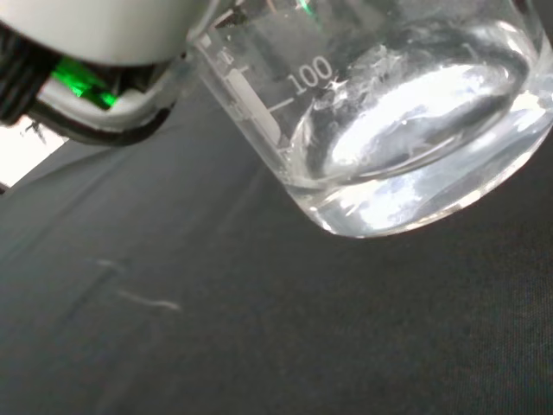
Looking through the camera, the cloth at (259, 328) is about 20 centimeters away.
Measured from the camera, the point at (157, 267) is 28 centimeters away.
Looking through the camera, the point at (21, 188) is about 64 centimeters away.
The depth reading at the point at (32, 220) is 49 centimeters.
